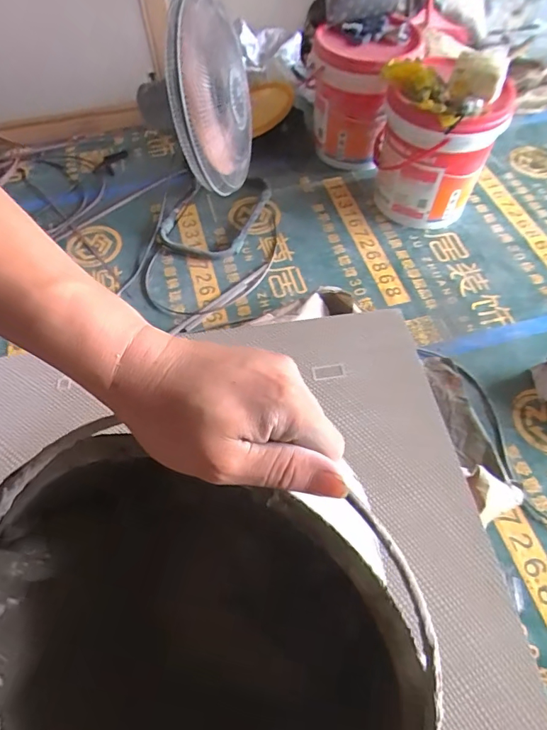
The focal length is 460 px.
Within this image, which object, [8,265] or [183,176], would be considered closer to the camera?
[8,265]

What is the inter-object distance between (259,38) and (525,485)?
70.43 inches

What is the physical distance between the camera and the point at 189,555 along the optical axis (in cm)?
47.4

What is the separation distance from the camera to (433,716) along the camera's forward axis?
23.6 cm

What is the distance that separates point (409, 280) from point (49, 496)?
1.11 metres

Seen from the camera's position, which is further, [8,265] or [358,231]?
[358,231]

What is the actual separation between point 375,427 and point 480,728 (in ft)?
1.13

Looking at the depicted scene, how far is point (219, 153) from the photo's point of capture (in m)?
1.11

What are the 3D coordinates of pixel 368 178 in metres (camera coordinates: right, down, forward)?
(0.305, -0.600, 1.475)

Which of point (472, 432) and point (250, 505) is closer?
point (250, 505)

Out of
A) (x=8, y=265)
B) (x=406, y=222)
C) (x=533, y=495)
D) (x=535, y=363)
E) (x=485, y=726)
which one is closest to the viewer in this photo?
(x=8, y=265)

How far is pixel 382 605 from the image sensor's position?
0.24 meters

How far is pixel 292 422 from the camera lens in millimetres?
223

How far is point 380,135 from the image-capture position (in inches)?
54.64

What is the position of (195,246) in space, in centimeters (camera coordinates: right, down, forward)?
(-22.7, -34.3, 132.4)

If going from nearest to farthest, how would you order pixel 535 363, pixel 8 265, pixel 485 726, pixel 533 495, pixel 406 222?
1. pixel 8 265
2. pixel 485 726
3. pixel 533 495
4. pixel 535 363
5. pixel 406 222

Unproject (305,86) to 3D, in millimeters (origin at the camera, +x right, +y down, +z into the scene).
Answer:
(116, -1022, 1678)

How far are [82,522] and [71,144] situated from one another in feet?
5.00

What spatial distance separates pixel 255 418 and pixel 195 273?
1.14 meters

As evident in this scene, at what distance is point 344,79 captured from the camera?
52.45 inches

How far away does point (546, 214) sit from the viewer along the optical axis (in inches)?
59.32

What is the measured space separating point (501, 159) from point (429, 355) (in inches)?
36.79

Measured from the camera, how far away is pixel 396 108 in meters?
1.20
